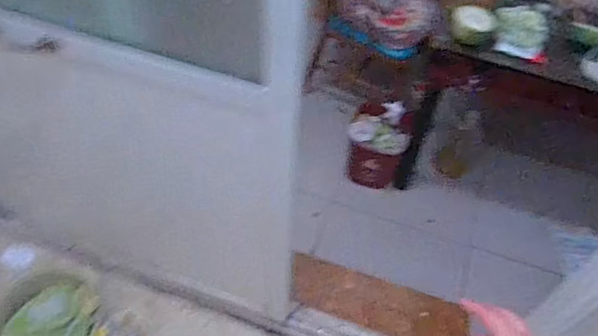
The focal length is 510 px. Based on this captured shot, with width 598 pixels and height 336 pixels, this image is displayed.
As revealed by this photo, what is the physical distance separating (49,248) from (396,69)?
4.096ft

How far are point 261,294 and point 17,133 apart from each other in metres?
0.784

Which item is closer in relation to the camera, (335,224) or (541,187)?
(541,187)

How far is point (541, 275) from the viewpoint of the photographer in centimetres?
178.9

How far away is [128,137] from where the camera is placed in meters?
1.418

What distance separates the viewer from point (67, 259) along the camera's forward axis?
1416 mm

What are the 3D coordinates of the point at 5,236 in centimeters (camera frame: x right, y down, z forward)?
(-79.4, 18.5, 139.1)

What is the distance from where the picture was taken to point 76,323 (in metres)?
1.253

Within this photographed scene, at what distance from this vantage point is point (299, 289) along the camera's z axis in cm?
153.7

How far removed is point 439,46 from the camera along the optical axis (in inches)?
62.05

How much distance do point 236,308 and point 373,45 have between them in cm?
103.5

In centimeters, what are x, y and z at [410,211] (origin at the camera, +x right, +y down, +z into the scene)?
(41.6, 16.2, 192.1)

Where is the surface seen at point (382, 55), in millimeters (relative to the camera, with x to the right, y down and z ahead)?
(297, -402, 1830)

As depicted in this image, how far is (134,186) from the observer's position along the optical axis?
1.435 metres

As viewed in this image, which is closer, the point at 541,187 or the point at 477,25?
the point at 477,25

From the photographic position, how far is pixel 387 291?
4.937ft

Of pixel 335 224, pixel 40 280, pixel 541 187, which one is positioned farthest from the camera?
pixel 335 224

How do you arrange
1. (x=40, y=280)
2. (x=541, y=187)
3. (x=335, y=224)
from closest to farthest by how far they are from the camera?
(x=40, y=280), (x=541, y=187), (x=335, y=224)

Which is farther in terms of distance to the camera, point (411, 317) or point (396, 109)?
point (396, 109)

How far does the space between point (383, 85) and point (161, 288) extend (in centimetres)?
104.1

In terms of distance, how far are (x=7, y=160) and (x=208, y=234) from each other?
577mm

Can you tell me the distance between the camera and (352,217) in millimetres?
1939

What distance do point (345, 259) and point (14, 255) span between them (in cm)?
108.8
